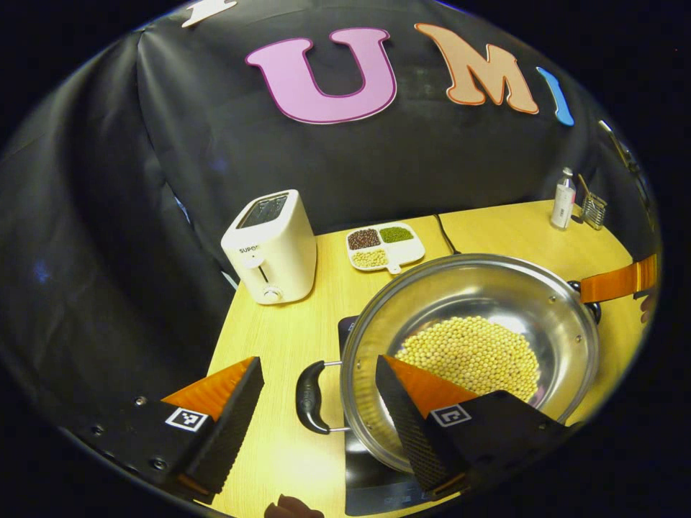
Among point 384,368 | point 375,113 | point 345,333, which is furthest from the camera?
point 375,113

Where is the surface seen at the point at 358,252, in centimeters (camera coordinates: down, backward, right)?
(-1.5, -48.5, 2.8)

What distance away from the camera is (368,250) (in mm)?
490

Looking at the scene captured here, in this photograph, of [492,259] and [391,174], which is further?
[391,174]

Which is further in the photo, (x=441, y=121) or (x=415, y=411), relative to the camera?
(x=441, y=121)

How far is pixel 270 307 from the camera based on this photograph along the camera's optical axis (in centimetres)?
41.2

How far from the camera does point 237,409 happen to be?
76 millimetres

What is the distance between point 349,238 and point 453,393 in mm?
470

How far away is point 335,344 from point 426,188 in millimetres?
451

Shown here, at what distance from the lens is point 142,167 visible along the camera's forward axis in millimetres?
363

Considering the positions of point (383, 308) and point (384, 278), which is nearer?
point (383, 308)

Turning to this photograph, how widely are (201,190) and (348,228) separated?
1.333ft

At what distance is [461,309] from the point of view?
25.6 cm

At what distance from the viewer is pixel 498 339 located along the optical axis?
0.213m

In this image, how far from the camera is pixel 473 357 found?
0.205 meters

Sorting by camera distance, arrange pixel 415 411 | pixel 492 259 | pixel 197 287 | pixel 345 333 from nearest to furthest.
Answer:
pixel 415 411
pixel 492 259
pixel 345 333
pixel 197 287

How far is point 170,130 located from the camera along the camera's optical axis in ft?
1.147

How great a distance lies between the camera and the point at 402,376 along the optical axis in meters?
0.110

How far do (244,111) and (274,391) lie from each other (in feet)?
1.966

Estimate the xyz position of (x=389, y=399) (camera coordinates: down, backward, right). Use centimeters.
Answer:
(8.8, -10.4, 2.8)

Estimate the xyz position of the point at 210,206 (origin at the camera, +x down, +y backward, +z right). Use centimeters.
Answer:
(-16.0, -51.7, -35.1)

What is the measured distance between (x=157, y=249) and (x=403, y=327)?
0.594 meters

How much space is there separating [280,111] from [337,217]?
327mm
